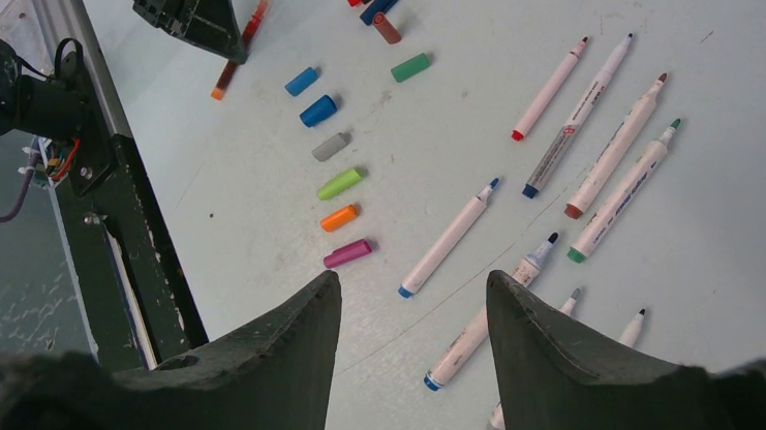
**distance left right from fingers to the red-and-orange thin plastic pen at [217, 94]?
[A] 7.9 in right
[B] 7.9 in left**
B

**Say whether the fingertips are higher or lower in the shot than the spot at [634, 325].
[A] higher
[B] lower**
A

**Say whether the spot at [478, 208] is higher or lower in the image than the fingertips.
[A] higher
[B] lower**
A

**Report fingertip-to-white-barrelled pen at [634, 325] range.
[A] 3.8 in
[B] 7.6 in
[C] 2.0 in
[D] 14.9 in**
B

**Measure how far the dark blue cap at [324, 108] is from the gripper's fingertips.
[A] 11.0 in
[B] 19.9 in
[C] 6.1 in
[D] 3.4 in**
A

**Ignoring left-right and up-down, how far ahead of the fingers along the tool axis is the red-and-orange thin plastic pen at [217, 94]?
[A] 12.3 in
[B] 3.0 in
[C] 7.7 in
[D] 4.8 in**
A

